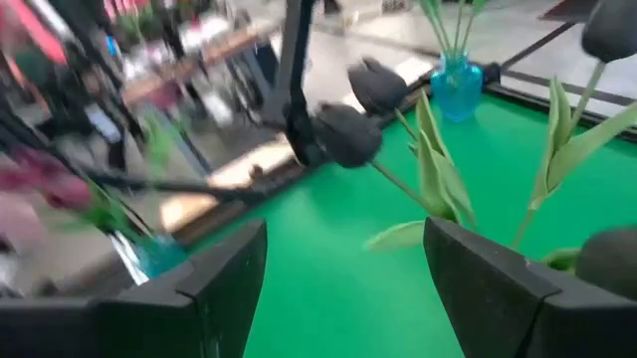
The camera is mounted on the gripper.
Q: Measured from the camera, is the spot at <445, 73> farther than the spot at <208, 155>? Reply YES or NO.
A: NO.
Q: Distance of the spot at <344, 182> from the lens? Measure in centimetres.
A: Approx. 62 cm.
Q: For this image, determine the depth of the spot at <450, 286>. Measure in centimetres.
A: Approx. 9 cm.
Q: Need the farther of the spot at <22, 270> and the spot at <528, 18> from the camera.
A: The spot at <528, 18>.
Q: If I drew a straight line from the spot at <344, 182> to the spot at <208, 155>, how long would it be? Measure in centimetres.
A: Approx. 187 cm.
